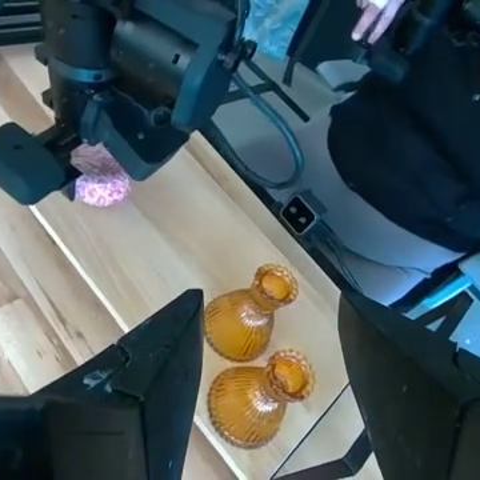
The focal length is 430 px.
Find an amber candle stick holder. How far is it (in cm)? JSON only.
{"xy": [254, 392], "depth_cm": 34.9}
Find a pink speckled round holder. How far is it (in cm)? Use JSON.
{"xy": [103, 186], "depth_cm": 40.0}
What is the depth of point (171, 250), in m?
0.45
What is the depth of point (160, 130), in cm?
32.8
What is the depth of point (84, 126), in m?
0.33
